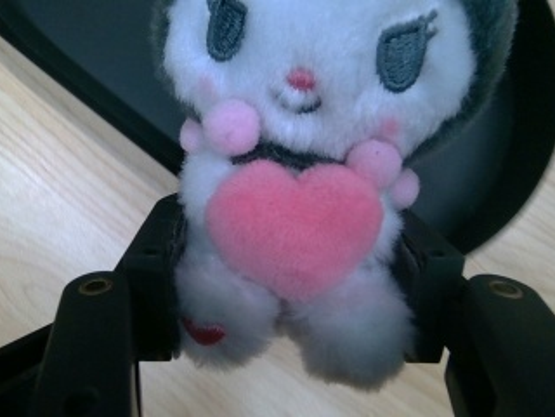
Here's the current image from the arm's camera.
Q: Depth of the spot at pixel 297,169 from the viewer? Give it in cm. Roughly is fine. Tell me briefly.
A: Close to 6 centimeters.
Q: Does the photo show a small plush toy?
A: Yes
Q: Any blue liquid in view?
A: No
